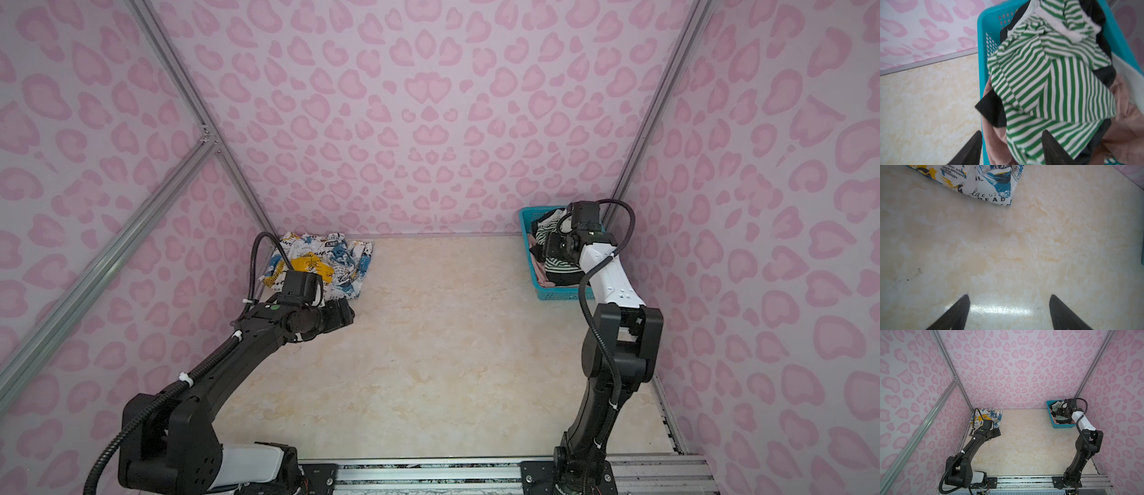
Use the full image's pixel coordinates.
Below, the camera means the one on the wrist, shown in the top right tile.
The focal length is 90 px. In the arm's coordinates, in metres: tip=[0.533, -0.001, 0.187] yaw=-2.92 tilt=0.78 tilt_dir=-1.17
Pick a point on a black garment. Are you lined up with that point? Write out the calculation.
Black garment: pixel (992, 113)
Spot straight below the gripper: (1021, 120)
Gap right in the picture ≈ -0.036 m
Gap up in the picture ≈ 0.019 m
Picture right, in the arm's axes = (cos(yaw), sin(yaw)) = (cos(-2.92), sin(-2.92)) = (-0.976, -0.220)
Picture up, in the arm's axes = (-sin(yaw), cos(yaw)) = (0.220, -0.976)
Move = gap right × picture right + gap up × picture up = -0.036 × (-0.976, -0.220) + 0.019 × (0.220, -0.976) = (0.039, -0.011) m
Target = tip + move = (0.533, -0.001) + (0.039, -0.011) = (0.572, -0.012) m
Distance to move = √(0.039² + (-0.011)²) = 0.041 m
Lined up (within 0.02 m)? 0.041 ≥ 0.02, so no
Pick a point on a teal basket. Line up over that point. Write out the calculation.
Teal basket: pixel (982, 42)
Spot straight below the gripper: (1021, 120)
Gap right in the picture ≈ -0.071 m
Gap up in the picture ≈ 0.157 m
Picture right, in the arm's axes = (cos(yaw), sin(yaw)) = (cos(-2.92), sin(-2.92)) = (-0.976, -0.220)
Picture up, in the arm's axes = (-sin(yaw), cos(yaw)) = (0.220, -0.976)
Move = gap right × picture right + gap up × picture up = -0.071 × (-0.976, -0.220) + 0.157 × (0.220, -0.976) = (0.104, -0.138) m
Target = tip + move = (0.533, -0.001) + (0.104, -0.138) = (0.637, -0.139) m
Distance to move = √(0.104² + (-0.138)²) = 0.173 m
Lined up before moving (within 0.02 m)? 0.173 ≥ 0.02, so no
